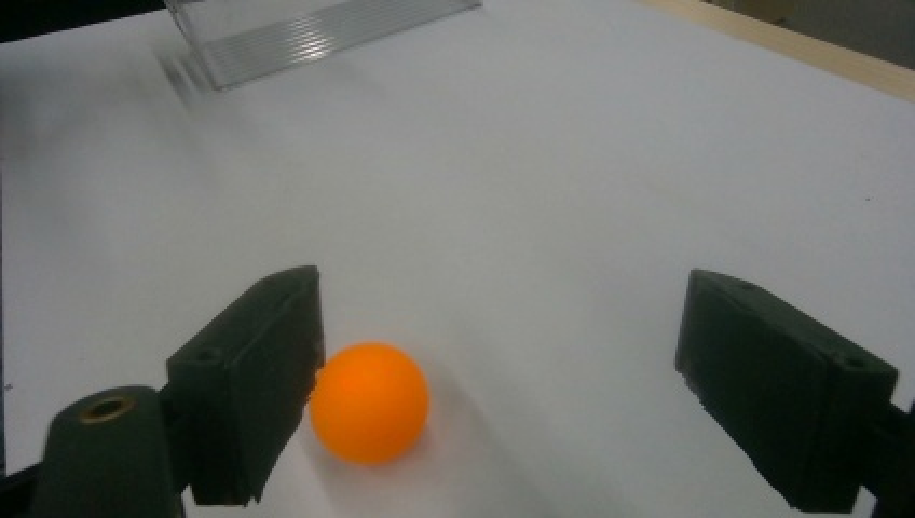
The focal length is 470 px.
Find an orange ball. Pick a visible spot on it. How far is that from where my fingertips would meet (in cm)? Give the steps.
Where the fingertips would meet: pixel (493, 286), depth ~ 11.2 cm
Orange ball: pixel (370, 396), depth ~ 15.3 cm
Ahead = object depth - fingertip depth = 15.3 - 11.2 = 4.1 cm
Right of the fingertips ~ -3.7 cm
Down from the fingertips ~ 3.8 cm
Distance = sqrt(ahead**2 + right**2 + down**2) = sqrt(4.1**2 + (-3.7)**2 + 3.8**2) = 6.7 cm
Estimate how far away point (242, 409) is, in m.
0.066
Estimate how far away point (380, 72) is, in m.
0.364
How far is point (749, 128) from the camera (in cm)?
29.6
